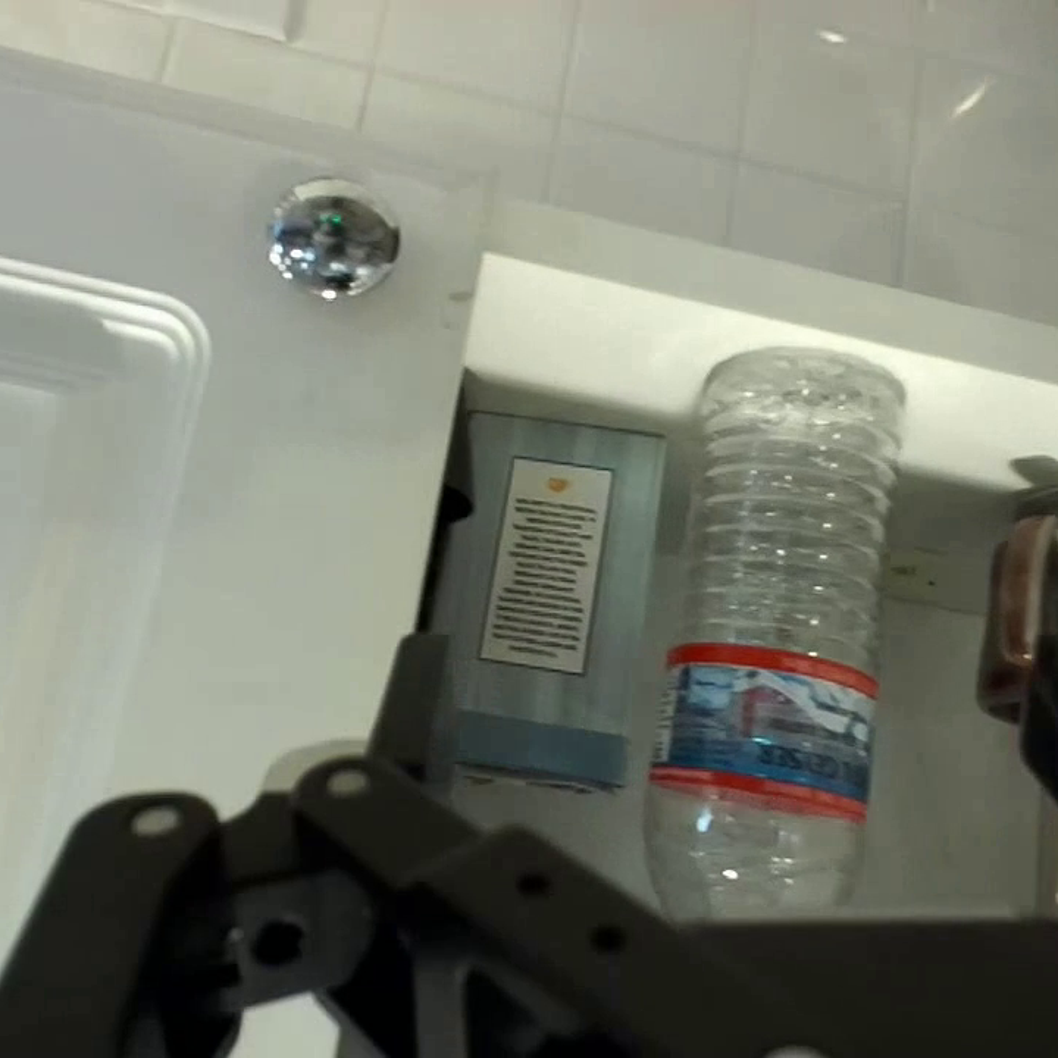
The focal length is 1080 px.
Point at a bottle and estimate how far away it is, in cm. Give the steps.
Position in the image: (763, 732)
Edges: (682, 625), (878, 650)
Size in pixels = √((878 − 682)² + (650 − 625)²) = 198 px
Physical size ≈ 5.6 cm
Distance from the camera = focal length × physical size ÷ size in pixels = 1080 × 5.6 ÷ 198 = 30.5 cm
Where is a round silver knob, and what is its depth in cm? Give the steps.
Position in the image: (332, 225)
Edges: (276, 209), (391, 266)
Size in pixels = √((391 − 276)² + (266 − 209)²) = 128 px
Physical size ≈ 3.0 cm
Distance from the camera = focal length × physical size ÷ size in pixels = 1080 × 3.0 ÷ 128 = 25.3 cm
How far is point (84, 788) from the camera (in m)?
0.234
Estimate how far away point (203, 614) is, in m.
0.245
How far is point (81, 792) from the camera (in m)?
0.234
